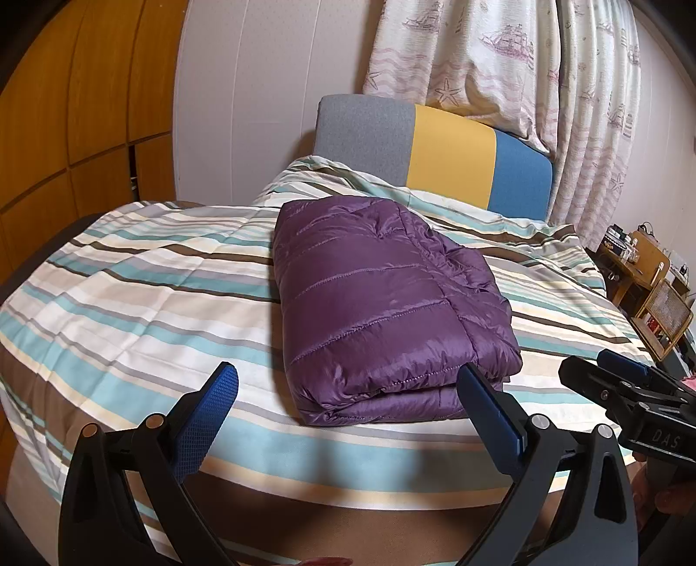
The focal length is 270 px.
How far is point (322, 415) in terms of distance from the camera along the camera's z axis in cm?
19.5

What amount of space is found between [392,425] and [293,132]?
1.38 m

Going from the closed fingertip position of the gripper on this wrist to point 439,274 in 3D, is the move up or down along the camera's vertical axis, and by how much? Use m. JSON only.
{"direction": "up", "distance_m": 0.053}

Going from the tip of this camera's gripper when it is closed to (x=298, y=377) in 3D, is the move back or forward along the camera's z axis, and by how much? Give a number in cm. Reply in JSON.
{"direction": "forward", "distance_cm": 6.3}

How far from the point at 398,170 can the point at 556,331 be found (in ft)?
2.69

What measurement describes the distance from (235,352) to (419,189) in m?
0.96

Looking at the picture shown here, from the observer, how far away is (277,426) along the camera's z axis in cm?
20.3

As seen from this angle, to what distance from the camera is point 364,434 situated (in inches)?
8.21

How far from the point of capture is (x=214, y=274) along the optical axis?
354 millimetres

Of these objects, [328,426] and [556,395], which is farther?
[556,395]

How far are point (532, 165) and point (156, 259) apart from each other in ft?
4.66

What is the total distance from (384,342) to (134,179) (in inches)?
58.71

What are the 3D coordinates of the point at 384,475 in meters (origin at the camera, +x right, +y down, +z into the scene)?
(0.029, 0.148, 0.178)

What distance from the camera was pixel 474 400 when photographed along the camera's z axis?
0.09 m

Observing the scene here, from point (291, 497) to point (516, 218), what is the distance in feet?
4.16

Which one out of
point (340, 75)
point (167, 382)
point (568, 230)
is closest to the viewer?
point (167, 382)

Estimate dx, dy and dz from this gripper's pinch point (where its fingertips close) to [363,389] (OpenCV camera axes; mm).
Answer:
(10, 34, 49)

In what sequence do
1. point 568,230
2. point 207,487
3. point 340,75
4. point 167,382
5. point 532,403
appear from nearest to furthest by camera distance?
point 207,487 < point 167,382 < point 532,403 < point 568,230 < point 340,75

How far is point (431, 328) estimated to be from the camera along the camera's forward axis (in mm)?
204

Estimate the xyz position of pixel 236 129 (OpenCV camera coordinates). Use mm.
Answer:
(-604, -875, 1169)

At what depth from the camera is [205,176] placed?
1.33m

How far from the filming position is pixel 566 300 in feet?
1.54

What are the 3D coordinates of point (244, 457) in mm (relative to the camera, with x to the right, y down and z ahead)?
(-83, 132, 173)

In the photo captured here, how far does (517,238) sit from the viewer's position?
0.95 meters

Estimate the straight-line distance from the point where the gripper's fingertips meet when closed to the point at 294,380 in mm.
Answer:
83

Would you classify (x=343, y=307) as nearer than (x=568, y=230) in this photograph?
Yes

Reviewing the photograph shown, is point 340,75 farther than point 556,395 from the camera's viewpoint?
Yes
